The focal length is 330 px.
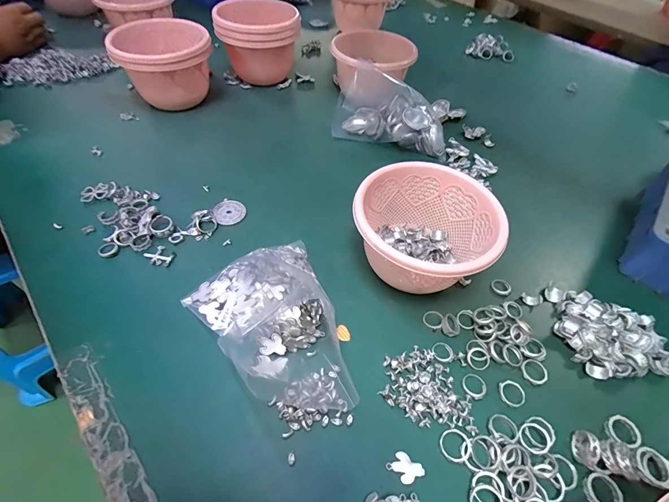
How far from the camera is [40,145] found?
0.485 metres

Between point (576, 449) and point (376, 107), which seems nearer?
point (576, 449)

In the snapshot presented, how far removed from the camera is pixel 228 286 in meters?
0.342

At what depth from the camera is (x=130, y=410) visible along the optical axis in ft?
0.933

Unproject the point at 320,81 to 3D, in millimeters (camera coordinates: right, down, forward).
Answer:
(-30, -358, 695)

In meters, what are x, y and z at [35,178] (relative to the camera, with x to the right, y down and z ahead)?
(-0.385, -0.094, 0.424)

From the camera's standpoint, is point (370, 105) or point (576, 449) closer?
point (576, 449)

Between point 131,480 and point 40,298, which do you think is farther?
point 40,298

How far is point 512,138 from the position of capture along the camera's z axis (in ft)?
1.871

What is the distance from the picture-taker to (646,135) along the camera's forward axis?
60.7 cm

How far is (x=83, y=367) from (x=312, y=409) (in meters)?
0.214

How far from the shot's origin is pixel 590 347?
326 mm

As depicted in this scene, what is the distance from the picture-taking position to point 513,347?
33.1 centimetres

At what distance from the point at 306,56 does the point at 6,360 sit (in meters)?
1.016

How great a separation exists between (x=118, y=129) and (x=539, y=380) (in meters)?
0.692

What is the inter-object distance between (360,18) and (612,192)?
0.646m

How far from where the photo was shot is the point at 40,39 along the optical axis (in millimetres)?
662

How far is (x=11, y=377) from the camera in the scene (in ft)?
2.705

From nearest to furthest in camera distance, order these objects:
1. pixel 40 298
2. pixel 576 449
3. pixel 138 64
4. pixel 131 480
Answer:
pixel 131 480 → pixel 576 449 → pixel 40 298 → pixel 138 64

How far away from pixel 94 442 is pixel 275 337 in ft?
0.534

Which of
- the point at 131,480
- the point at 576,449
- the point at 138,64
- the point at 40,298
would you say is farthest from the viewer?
the point at 138,64

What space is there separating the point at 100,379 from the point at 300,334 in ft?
0.599

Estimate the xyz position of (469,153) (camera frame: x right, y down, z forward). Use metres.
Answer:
(0.218, -0.157, 0.530)
